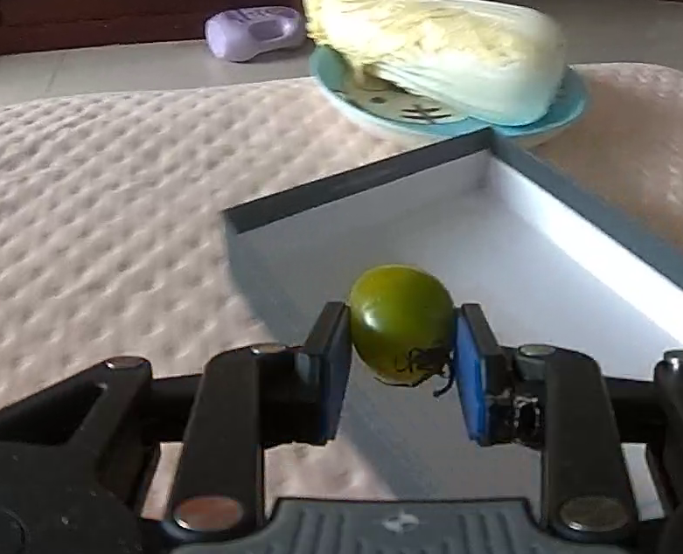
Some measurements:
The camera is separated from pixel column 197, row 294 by 0.320 metres.
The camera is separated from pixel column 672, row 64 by 1.844 metres.
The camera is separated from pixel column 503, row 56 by 0.400 metres.
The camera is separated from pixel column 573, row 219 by 0.337 metres.
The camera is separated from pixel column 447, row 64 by 0.416 metres.
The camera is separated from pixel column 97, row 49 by 1.599 metres.
